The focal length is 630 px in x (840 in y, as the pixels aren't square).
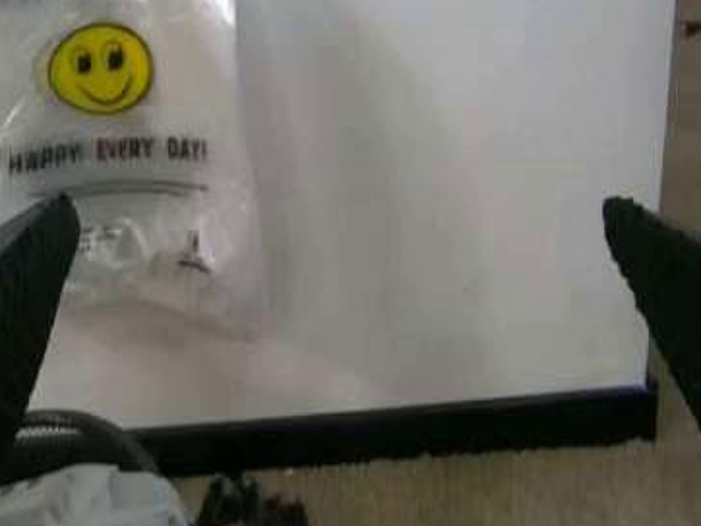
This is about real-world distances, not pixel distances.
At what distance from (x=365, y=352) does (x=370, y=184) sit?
0.472 feet

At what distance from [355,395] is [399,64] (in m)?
0.276

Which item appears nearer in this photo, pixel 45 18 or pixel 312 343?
pixel 45 18

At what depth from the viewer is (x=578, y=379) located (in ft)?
2.320

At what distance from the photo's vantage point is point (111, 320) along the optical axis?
0.657 meters

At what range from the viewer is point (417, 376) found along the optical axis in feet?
2.284

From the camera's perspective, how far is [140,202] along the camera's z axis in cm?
55.0

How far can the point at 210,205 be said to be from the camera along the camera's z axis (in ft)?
1.654

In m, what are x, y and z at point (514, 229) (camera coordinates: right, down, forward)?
(0.159, -0.026, 0.643)

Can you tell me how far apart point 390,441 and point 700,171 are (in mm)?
819

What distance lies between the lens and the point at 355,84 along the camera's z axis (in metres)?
0.584

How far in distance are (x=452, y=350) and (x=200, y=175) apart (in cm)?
31.6

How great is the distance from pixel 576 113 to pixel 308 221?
0.858 feet

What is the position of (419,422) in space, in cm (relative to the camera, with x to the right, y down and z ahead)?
(7.2, 13.0, 71.2)

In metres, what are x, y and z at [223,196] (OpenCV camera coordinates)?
(-0.102, -0.040, 0.494)

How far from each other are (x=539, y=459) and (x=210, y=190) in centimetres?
43.1

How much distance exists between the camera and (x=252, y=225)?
491mm

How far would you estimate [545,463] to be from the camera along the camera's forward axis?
71.3cm

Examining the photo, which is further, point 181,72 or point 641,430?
point 641,430

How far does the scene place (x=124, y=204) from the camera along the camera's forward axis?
556 millimetres

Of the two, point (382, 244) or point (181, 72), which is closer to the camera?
point (181, 72)
